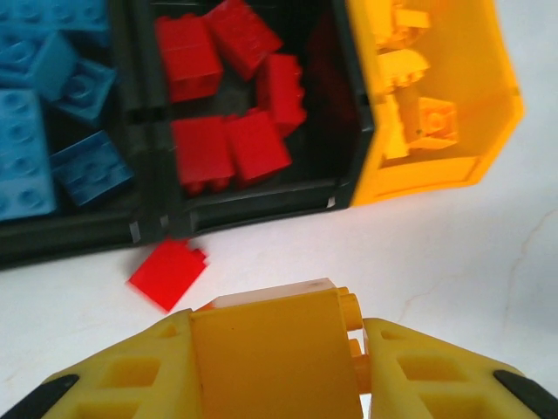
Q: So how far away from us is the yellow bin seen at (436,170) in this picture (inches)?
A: 9.8 inches
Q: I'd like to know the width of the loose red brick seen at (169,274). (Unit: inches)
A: 1.5 inches
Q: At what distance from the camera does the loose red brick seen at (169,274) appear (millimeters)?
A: 208 millimeters
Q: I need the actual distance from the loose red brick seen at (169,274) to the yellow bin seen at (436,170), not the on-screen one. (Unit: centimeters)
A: 19.9 centimeters
